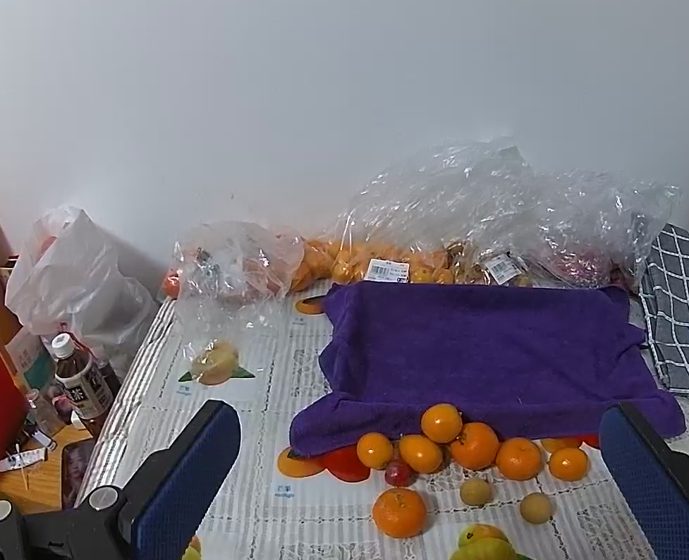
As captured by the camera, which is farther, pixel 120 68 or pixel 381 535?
pixel 120 68

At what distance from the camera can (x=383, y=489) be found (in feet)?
1.109

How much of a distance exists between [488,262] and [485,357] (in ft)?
0.520

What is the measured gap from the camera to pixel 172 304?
585 millimetres

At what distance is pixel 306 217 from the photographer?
0.679 m

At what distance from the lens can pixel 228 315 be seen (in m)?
0.524

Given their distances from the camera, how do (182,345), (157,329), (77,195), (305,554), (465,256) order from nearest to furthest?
(305,554) → (182,345) → (157,329) → (465,256) → (77,195)

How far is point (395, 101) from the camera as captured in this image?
1.916 feet

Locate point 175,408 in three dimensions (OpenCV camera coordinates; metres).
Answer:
(-0.183, 0.134, 0.425)

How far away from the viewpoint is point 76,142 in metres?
0.612

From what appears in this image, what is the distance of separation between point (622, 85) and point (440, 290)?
0.459 metres

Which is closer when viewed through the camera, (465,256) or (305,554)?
(305,554)

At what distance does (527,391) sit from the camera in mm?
413

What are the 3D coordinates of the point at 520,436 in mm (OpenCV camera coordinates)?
(160, 148, 364)

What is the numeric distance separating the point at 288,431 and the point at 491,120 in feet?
1.673

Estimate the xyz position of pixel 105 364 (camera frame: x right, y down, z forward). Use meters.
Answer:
(-0.368, 0.124, 0.579)

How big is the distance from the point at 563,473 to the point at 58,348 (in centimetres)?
57.4

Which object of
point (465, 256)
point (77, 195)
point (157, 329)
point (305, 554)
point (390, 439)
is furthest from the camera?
point (77, 195)

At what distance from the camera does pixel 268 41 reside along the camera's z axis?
543 millimetres

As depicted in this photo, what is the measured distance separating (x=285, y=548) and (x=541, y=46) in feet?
2.268

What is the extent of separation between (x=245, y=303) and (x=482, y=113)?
429 mm

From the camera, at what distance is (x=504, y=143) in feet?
1.997

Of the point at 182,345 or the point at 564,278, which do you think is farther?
the point at 564,278
